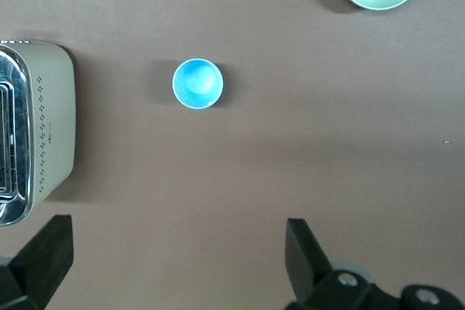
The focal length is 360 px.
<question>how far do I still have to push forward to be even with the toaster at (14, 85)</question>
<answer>30.2 centimetres</answer>
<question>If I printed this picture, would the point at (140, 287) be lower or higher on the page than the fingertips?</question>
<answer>Lower</answer>
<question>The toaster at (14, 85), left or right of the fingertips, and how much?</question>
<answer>Left: 23.1 centimetres</answer>
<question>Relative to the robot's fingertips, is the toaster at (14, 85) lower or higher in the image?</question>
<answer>Higher</answer>
